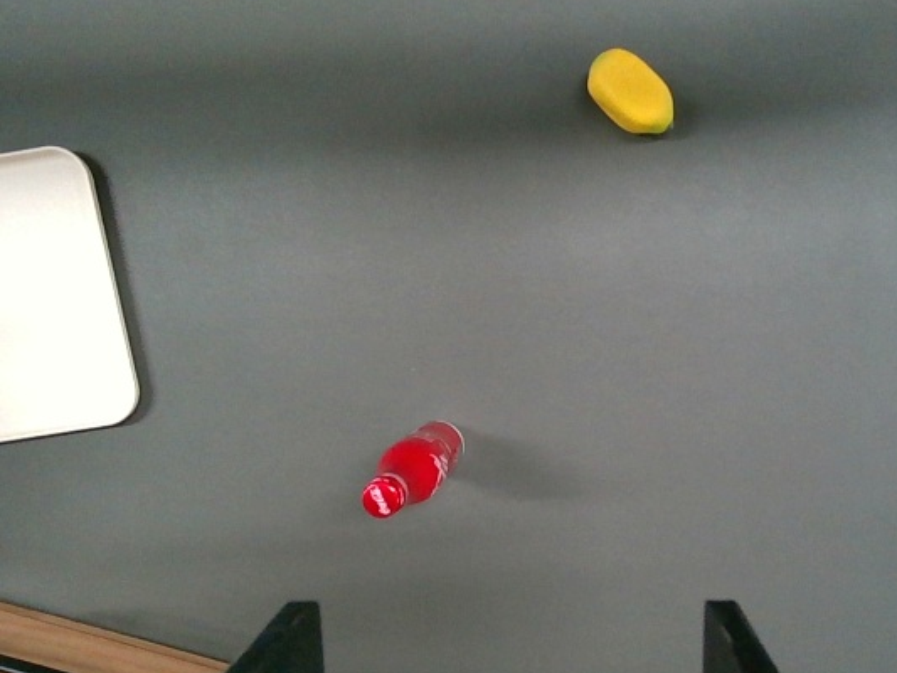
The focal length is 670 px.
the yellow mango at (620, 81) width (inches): 1.9
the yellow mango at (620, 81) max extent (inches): 3.1
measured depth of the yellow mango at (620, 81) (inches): 20.9
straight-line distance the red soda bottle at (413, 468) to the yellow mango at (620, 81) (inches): 13.5
